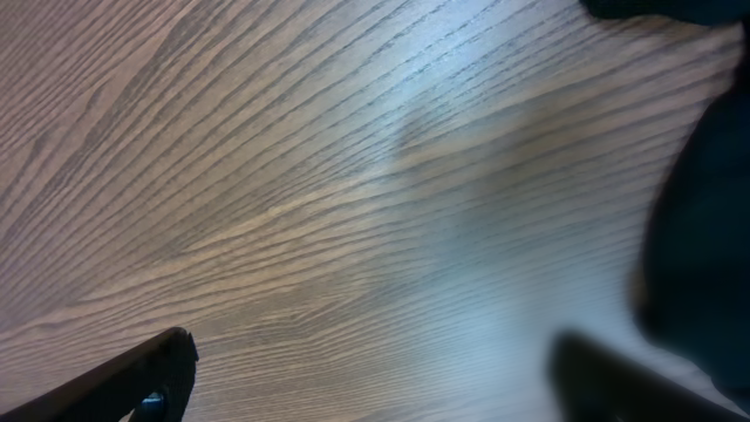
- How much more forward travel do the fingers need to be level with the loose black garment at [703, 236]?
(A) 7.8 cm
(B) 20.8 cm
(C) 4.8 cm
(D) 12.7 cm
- (A) 7.8 cm
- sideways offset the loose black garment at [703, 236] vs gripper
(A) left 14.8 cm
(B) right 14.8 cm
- (B) right 14.8 cm
